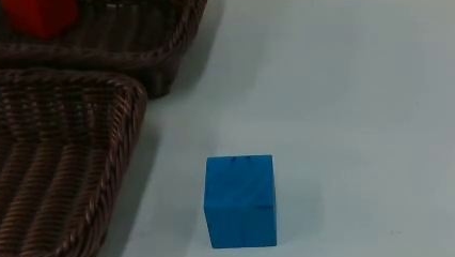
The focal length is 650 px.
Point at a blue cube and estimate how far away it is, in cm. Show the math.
Position in the image: (238, 182)
Opposite edges: (237, 156), (241, 247)
Size in the image = sqrt((241 - 237)^2 + (247 - 156)^2) = 91 px
Physical size ≈ 6.7 cm
Distance from the camera = focal length * physical size / size in the image = 650 * 6.7 / 91 = 47.9 cm
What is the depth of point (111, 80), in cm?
51.5
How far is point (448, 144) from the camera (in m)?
0.544
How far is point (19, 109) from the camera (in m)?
0.542
